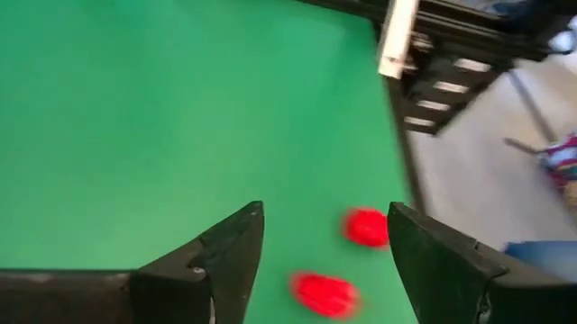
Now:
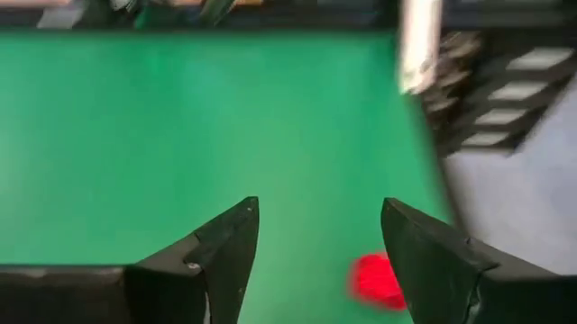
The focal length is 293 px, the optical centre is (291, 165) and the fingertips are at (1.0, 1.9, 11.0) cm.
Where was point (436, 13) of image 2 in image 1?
[413, 17]
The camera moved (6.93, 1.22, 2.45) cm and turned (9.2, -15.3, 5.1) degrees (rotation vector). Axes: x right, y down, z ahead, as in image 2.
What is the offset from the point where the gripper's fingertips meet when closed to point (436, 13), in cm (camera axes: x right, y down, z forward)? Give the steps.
Same point in image 1: (413, 17)
Lens distortion: small
With the camera's turn undone = (413, 17) rotated by (-9.2, 15.3, -5.1) degrees = (491, 40)
Shift in x = 491 - 436 = 55 px
Pixels from centre = 491 - 291 = 200 px
Depth = (focal length * move right - pixels from centre * move ahead) / shift = (293 * 6.93 - 200 * 2.45) / 55 = (2030.49 - 490) / 55 = 1540.49 / 55 = 28.0 cm
Right of the camera ≈ 14.1 cm
Down from the camera ≈ -14.7 cm
Offset = (right, down, depth) - fingertips = (14.1, -14.7, 28.0) - (1.0, 1.9, 11.0) = (13.1, -16.6, 17.0) cm
Between the fingers? no
